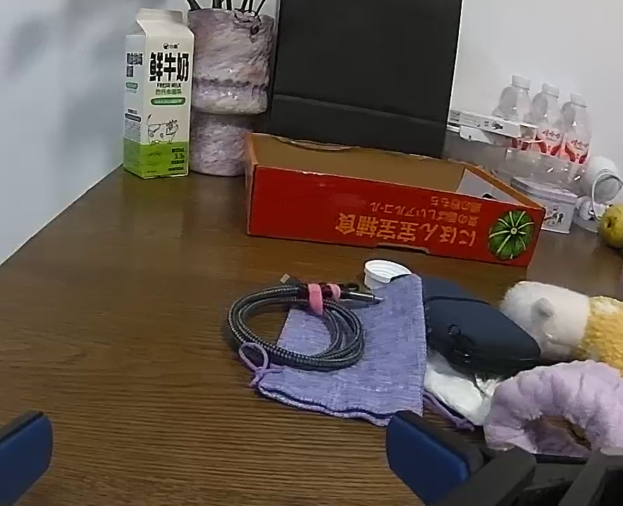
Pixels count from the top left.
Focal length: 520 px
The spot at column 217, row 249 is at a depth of 0.473m.
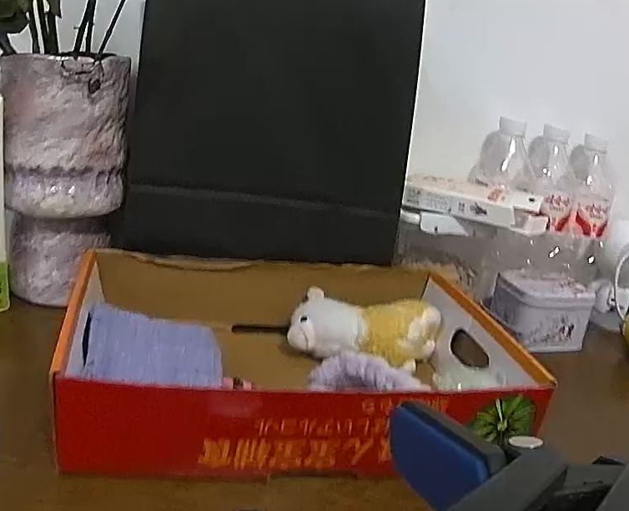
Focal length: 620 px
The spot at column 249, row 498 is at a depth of 0.353m.
